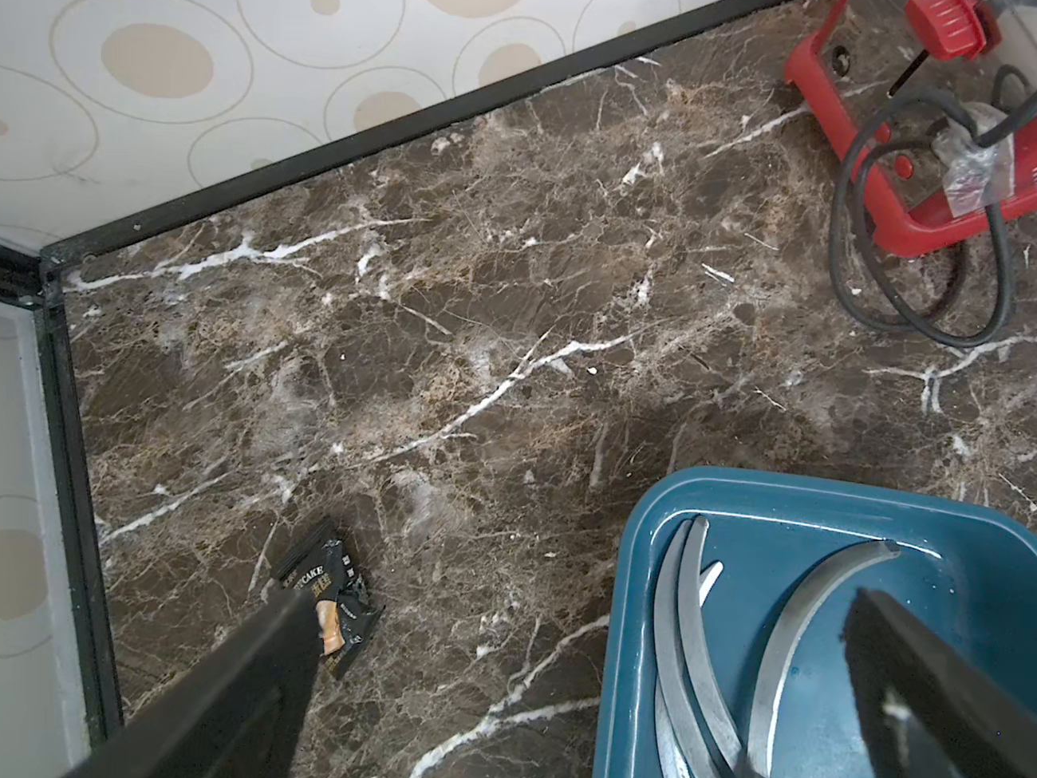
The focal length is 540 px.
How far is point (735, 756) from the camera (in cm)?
31.4
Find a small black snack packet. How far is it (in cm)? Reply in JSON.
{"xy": [316, 569], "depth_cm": 34.1}
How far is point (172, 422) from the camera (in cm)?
38.5
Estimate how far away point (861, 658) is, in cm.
9.1
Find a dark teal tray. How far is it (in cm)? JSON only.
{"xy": [975, 576], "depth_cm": 33.5}
